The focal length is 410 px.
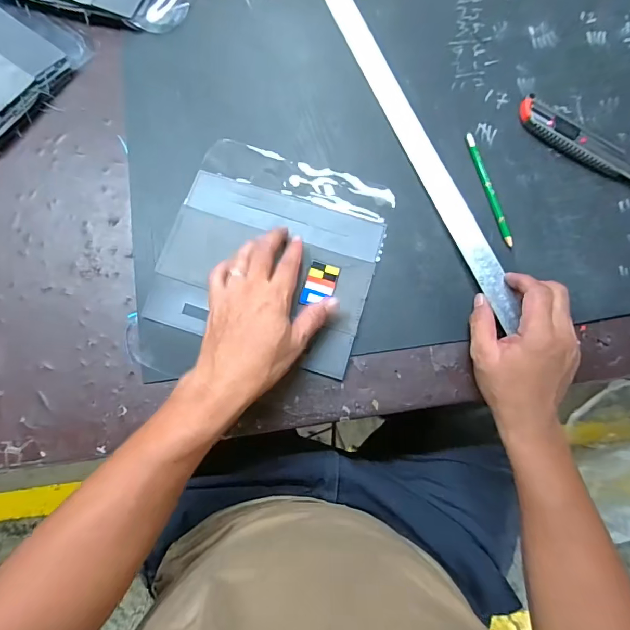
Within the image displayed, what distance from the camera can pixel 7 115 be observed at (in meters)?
0.434

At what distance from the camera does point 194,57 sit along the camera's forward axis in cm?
46.7

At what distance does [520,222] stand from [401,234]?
129 mm

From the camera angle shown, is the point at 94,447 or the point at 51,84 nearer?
the point at 94,447

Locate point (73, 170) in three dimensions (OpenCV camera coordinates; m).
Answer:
(-0.275, -0.165, 0.449)

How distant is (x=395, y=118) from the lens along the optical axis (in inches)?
18.12

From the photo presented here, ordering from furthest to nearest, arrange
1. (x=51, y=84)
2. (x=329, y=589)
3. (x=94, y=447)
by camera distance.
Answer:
1. (x=51, y=84)
2. (x=94, y=447)
3. (x=329, y=589)

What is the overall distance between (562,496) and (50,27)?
28.89 inches

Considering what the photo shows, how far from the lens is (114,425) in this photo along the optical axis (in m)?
0.413

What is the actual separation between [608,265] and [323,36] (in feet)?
1.368

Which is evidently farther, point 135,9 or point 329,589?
point 135,9

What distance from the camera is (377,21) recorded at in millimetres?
485

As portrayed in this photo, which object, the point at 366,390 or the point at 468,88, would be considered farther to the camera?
the point at 468,88

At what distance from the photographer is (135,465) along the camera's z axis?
1.024 feet

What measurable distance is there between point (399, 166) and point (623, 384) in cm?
110.4

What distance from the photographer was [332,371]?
416mm

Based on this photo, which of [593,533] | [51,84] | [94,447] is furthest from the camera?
[51,84]

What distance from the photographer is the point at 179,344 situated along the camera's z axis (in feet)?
1.368

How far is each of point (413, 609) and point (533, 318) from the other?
0.254 meters

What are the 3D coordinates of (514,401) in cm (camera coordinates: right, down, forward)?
(18.1, 7.8, 37.6)

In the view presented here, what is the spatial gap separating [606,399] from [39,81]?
1.490 m

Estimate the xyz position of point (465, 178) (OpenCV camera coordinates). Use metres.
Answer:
(0.168, -0.154, 0.453)

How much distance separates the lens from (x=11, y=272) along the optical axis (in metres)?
0.428
